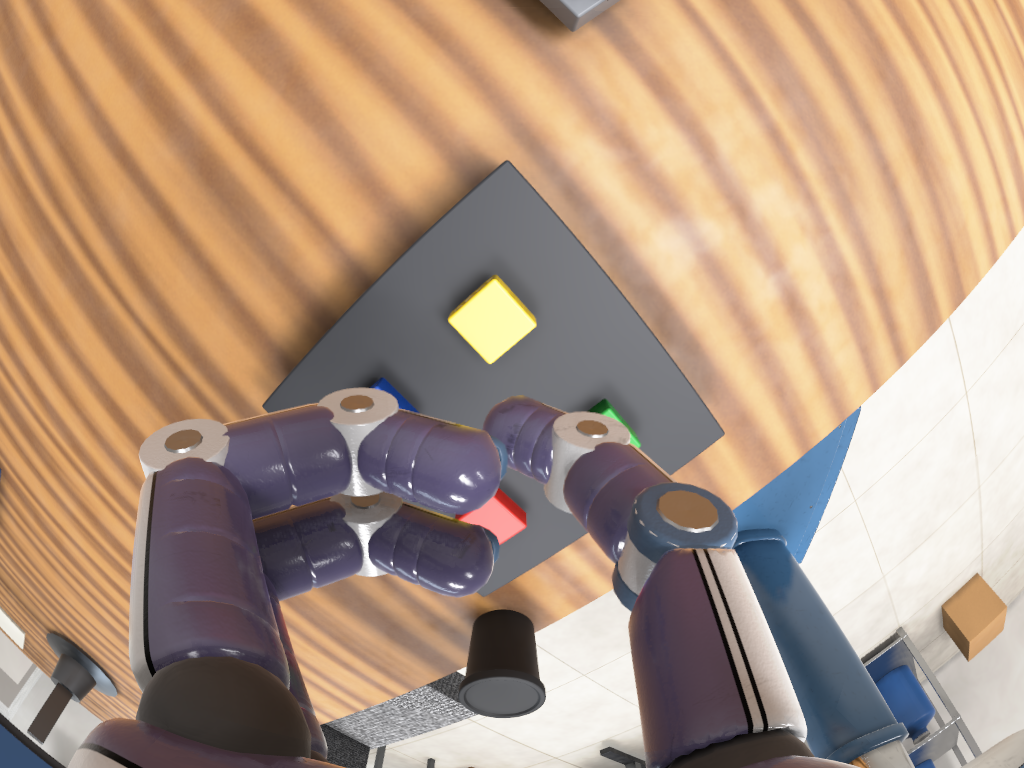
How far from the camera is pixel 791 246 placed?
0.312m

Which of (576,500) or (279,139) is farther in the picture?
(279,139)

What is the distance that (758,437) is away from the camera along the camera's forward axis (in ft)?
1.222

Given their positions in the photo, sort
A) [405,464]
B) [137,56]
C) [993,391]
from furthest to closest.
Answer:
[993,391], [137,56], [405,464]

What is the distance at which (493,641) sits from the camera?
40.3 cm

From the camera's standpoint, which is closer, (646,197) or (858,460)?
(646,197)

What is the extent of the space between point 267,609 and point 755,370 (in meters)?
0.377

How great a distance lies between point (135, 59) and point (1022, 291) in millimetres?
2337

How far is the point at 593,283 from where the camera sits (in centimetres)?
28.4

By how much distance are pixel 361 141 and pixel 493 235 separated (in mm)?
121

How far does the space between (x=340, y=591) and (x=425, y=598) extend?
0.090m

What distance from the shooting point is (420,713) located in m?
0.890

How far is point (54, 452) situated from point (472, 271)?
0.561 metres

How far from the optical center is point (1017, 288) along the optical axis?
1.020m

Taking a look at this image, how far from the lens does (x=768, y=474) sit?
15.23 inches

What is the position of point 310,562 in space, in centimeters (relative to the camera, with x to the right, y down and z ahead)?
(-4.0, 3.5, 8.5)

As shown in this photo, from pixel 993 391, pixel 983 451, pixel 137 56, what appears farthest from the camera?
pixel 983 451

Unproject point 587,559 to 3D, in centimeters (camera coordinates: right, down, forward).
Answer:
(7.0, 16.2, 41.9)

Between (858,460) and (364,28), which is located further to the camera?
(858,460)

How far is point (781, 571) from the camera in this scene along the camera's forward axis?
872mm

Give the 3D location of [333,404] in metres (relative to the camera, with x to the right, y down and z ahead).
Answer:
(-0.034, 0.004, 0.088)

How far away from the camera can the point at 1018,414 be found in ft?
3.977

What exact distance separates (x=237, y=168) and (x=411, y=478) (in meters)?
0.331
